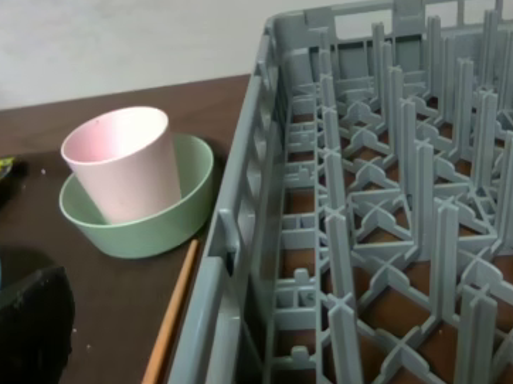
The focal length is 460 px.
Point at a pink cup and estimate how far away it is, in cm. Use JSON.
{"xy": [125, 131], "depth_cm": 35.2}
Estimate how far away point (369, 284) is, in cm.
28.9
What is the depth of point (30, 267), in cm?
35.4
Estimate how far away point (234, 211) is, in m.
0.224
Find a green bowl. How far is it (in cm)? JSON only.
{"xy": [138, 238], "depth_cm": 31.6}
